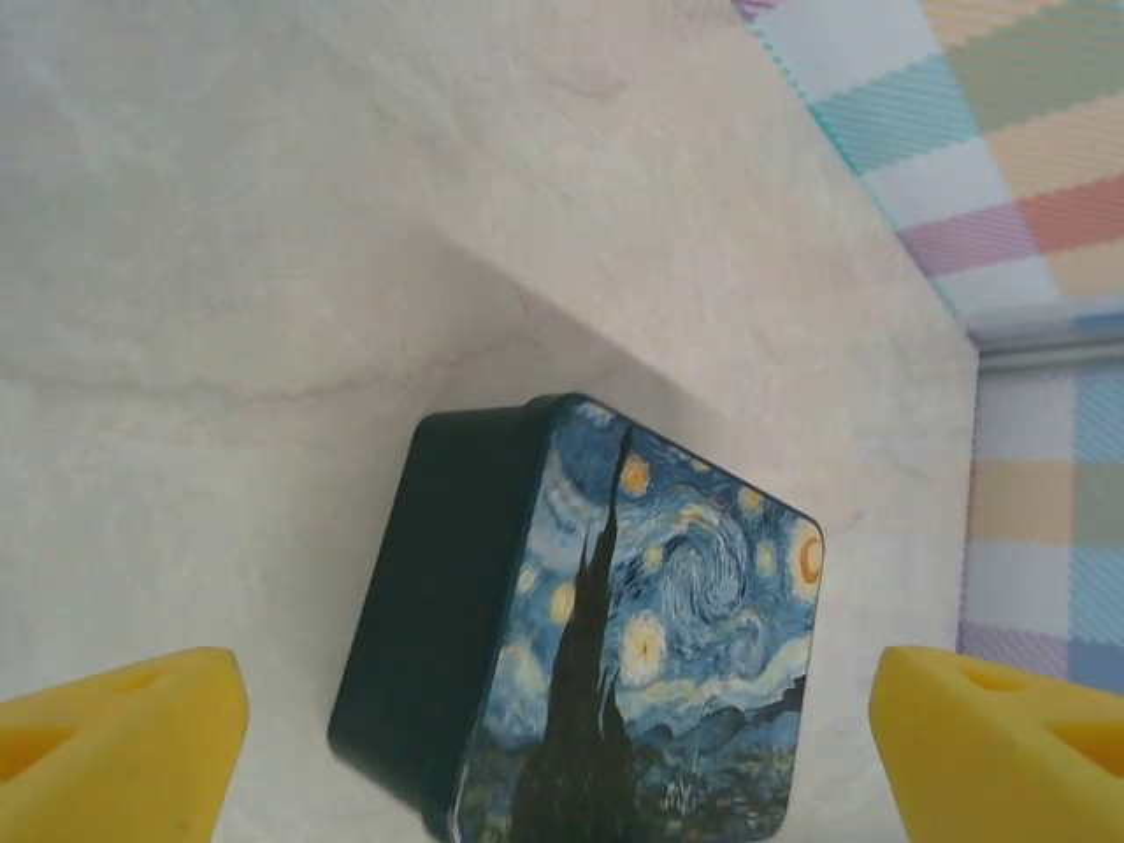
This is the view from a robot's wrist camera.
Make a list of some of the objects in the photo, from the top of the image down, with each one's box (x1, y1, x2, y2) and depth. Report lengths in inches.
- plaid fabric: [734, 0, 1124, 348]; 19.5 in
- plaid fabric: [961, 365, 1124, 694]; 26.6 in
- starry night tin box: [328, 395, 824, 843]; 7.8 in

